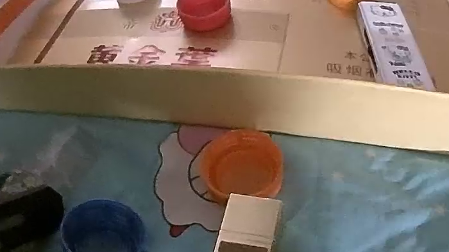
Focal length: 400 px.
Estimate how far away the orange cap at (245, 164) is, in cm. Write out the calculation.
Physical span ≈ 3.1 cm
Edges: (199, 169), (282, 161)
Apparent span = sqrt((282 - 199)^2 + (169 - 161)^2) = 83 px
Depth = focal length * physical span / apparent span = 400 * 3.1 / 83 = 14.9 cm
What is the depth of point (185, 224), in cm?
14.4
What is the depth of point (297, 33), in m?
0.204
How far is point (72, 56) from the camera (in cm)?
21.7
